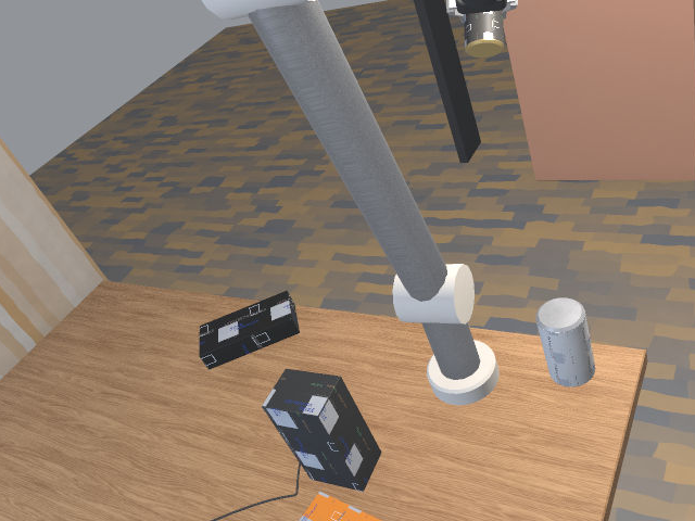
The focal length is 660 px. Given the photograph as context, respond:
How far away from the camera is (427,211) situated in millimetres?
2938

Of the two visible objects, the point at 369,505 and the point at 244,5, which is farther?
the point at 369,505

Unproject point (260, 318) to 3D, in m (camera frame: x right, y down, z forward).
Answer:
(-0.163, 0.109, 1.248)

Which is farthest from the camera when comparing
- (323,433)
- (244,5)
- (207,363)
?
(207,363)

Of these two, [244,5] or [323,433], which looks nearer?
[244,5]

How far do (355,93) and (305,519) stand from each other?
556 mm

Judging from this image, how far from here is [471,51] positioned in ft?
3.650

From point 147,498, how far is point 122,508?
0.043 metres

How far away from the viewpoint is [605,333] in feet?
6.736

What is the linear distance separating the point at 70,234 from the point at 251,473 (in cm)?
84.7

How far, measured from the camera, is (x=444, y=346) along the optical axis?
0.927 m

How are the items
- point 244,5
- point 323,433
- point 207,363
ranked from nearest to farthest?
point 244,5, point 323,433, point 207,363

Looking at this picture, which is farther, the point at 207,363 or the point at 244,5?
the point at 207,363

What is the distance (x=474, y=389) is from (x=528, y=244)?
1.671 m

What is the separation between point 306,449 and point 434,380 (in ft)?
0.714

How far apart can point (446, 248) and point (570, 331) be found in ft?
6.019

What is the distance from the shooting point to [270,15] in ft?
1.903

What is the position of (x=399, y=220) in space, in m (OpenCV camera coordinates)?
(0.060, -0.046, 0.764)

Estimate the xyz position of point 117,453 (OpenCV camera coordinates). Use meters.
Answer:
(-0.395, 0.333, 1.161)

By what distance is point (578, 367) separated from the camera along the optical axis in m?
0.897

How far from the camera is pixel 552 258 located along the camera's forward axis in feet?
7.901

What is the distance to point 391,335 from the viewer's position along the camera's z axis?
1.143 m

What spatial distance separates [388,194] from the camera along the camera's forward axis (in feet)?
2.415
